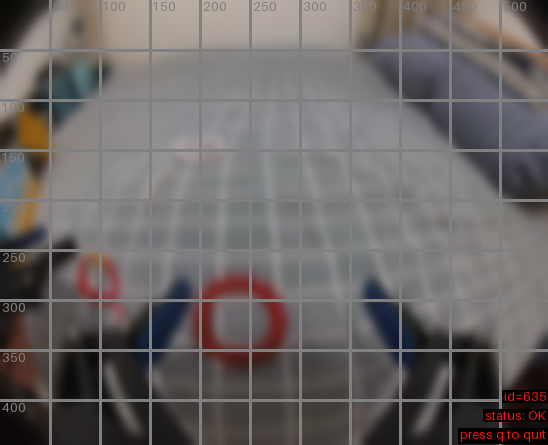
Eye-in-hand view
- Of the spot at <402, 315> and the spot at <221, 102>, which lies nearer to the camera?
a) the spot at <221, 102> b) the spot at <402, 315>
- b
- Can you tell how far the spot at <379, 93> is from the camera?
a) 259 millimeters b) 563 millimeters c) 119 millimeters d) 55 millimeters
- b
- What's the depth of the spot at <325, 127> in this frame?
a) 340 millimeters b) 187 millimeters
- a
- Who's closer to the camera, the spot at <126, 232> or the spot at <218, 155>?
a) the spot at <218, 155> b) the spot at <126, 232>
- b
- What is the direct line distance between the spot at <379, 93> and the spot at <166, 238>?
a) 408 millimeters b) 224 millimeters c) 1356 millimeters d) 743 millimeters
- d
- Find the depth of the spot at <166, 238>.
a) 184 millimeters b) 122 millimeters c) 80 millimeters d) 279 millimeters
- a
